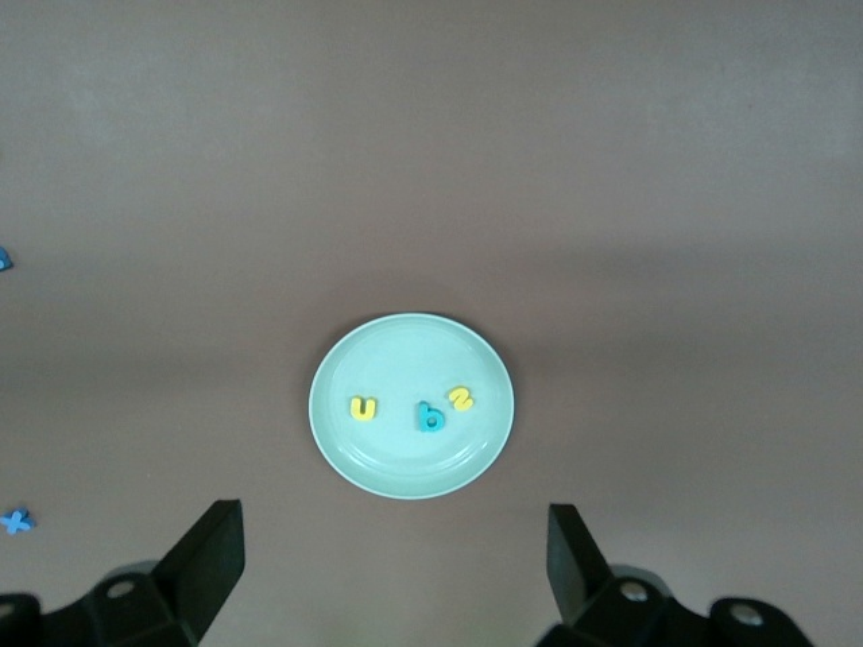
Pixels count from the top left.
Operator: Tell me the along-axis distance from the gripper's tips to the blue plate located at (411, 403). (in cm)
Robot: about 35.6 cm
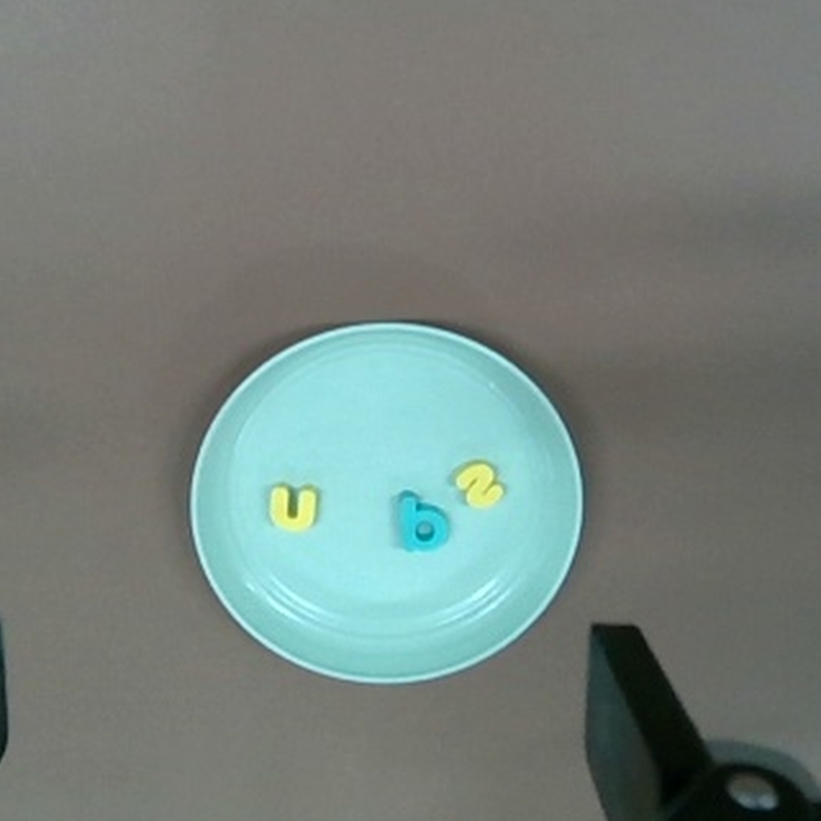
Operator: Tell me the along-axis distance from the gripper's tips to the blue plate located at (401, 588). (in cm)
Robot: about 35.5 cm
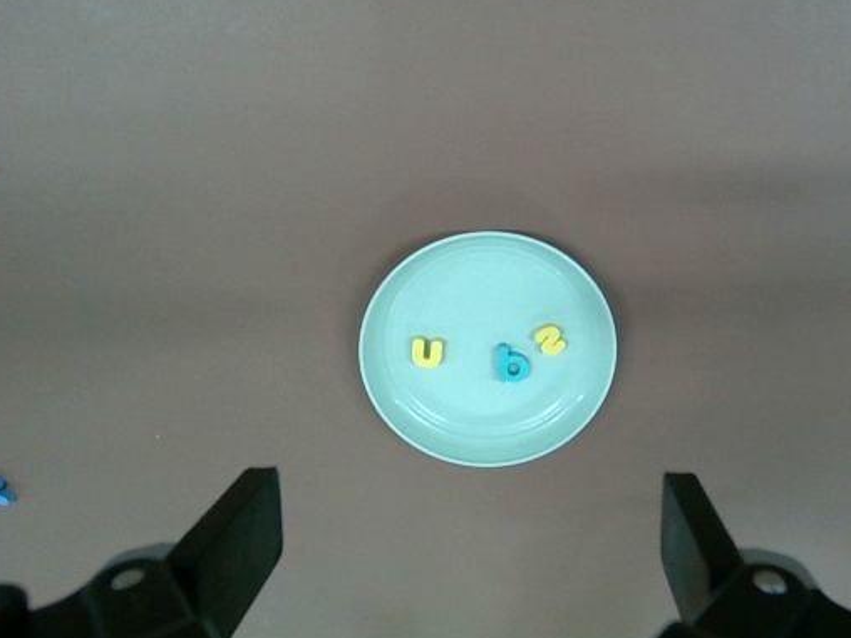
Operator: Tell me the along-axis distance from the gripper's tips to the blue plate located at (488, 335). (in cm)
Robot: about 34.9 cm
